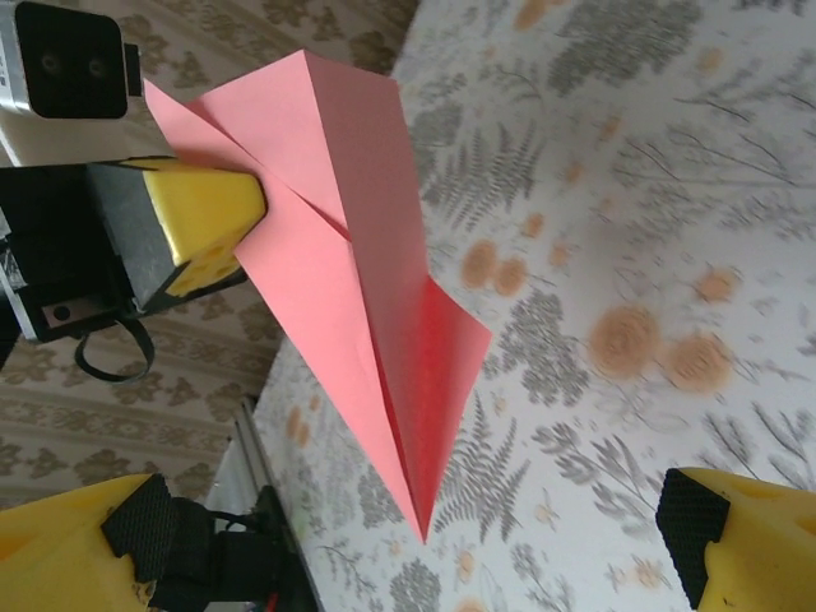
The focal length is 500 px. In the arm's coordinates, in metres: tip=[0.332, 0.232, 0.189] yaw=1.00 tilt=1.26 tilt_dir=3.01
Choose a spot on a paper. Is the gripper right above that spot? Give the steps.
Paper: pixel (335, 262)
Spot straight below the gripper: (797, 558)
Offset right in the picture ≈ -0.051 m
Offset up in the picture ≈ 0.092 m
Picture right, in the arm's axes = (cos(yaw), sin(yaw)) = (cos(1.00), sin(1.00)) = (0.540, 0.841)
Picture up, in the arm's axes = (-sin(yaw), cos(yaw)) = (-0.841, 0.540)
Move = offset right × picture right + offset up × picture up = -0.051 × (0.540, 0.841) + 0.092 × (-0.841, 0.540) = (-0.105, 0.007) m
Goal = tip + move = (0.332, 0.232) + (-0.105, 0.007) = (0.227, 0.239) m
Distance to move = √((-0.105)² + 0.007²) = 0.105 m
Lined up (within 0.02 m)? 0.105 ≥ 0.02, so no
